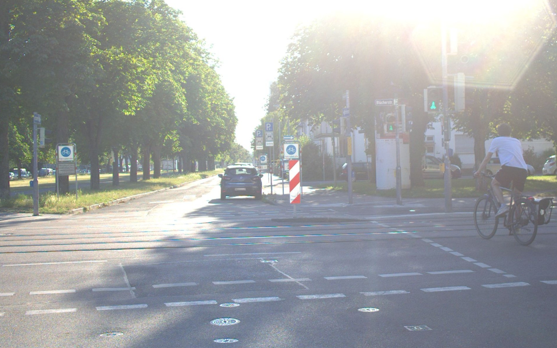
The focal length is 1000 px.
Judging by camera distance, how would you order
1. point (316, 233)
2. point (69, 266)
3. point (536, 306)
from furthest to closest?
point (316, 233)
point (69, 266)
point (536, 306)

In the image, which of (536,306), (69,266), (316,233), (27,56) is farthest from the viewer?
(27,56)

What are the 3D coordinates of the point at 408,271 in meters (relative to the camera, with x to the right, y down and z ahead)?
(1.68, 1.24, 12.91)

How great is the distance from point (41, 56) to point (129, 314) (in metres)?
27.9

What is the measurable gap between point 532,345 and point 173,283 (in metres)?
5.11

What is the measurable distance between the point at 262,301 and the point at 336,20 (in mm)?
40318

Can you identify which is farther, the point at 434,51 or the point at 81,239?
the point at 434,51

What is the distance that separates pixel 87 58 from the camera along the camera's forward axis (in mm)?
37110

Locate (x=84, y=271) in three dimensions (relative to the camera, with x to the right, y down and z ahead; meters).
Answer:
(-2.60, 1.30, 13.50)

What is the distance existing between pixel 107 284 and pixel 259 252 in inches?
143

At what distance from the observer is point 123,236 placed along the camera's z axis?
19603mm

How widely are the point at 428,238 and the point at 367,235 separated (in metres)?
1.42

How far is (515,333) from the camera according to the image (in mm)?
8654

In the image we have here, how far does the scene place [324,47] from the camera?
44.6 m

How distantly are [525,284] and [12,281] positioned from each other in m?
6.28

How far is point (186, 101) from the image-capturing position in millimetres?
70003

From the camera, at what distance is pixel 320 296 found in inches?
432

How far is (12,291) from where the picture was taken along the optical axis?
11.8m

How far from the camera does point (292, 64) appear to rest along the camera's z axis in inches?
2114

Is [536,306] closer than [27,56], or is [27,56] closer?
[536,306]

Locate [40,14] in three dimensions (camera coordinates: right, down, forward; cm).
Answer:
(-871, -581, 3676)

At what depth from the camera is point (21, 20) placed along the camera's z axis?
122ft

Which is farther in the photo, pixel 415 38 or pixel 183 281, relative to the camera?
pixel 415 38
